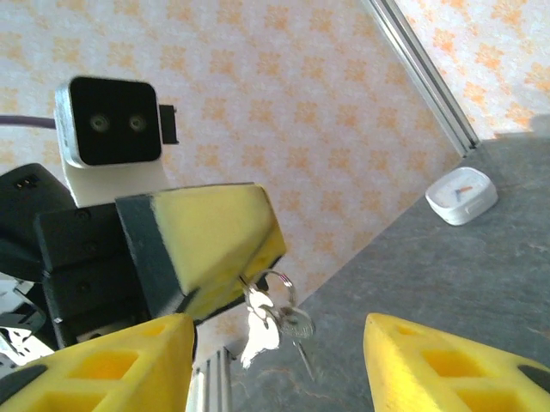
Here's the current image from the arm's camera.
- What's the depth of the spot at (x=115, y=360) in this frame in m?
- Approx. 0.072 m
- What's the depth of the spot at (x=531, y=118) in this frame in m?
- Approx. 0.603 m
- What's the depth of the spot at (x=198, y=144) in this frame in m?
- Approx. 0.676 m
